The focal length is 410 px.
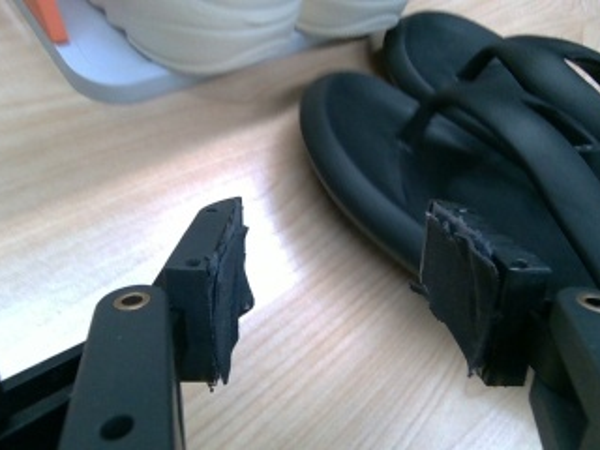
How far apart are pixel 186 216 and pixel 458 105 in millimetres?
130

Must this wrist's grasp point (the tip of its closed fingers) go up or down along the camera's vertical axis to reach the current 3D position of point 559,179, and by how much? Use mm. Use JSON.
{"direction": "up", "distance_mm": 20}

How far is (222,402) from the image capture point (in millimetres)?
146

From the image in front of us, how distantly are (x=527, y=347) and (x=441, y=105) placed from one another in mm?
140

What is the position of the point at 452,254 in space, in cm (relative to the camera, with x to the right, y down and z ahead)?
(3.5, 0.7, 9.3)

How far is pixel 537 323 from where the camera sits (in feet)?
0.243

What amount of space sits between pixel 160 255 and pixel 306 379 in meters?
0.076

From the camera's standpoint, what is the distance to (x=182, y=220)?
0.173m

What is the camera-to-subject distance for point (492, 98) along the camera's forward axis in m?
0.174

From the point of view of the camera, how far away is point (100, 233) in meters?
0.159

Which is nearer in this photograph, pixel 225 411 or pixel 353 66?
pixel 225 411

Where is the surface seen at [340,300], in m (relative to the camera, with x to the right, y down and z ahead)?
(0.018, 0.034, 0.180)

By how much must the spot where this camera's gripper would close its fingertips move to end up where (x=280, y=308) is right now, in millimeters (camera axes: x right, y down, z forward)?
(-17, 33, 58)

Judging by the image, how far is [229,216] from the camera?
0.095m

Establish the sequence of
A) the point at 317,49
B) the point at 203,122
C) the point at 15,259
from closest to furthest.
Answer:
the point at 15,259 < the point at 203,122 < the point at 317,49

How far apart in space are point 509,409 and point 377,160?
13.0 centimetres

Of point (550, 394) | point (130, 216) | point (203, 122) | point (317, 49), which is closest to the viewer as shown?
point (550, 394)

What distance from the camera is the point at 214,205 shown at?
0.101 meters

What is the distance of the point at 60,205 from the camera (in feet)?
0.522

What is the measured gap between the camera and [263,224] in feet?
0.607

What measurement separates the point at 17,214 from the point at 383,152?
6.49 inches

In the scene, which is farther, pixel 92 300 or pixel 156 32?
pixel 156 32

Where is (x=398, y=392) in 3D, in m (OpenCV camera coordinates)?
(0.041, 0.070, 0.170)

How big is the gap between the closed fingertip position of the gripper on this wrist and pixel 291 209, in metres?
0.084

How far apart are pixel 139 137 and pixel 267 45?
0.241ft

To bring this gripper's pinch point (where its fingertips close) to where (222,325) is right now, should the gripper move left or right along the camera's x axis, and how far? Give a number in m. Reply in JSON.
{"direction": "left", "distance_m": 0.024}

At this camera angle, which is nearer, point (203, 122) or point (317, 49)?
point (203, 122)
